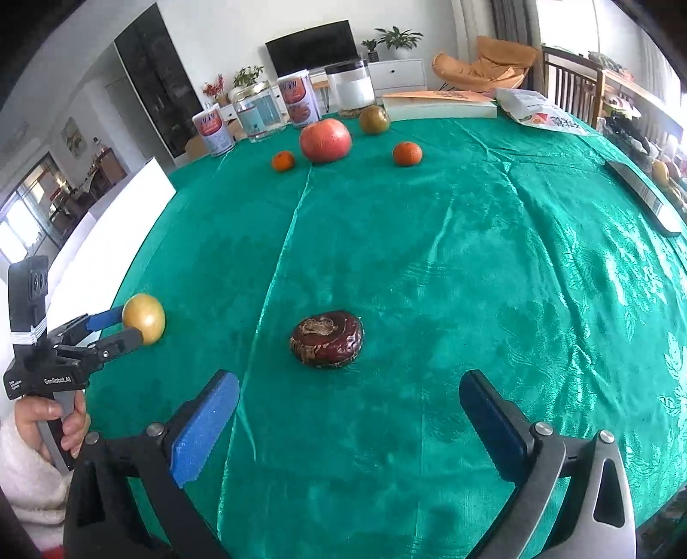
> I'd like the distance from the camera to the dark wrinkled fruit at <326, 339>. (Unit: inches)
6.0
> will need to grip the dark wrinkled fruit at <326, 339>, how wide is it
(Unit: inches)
1.7
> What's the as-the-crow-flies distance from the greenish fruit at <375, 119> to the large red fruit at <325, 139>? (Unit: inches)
4.1
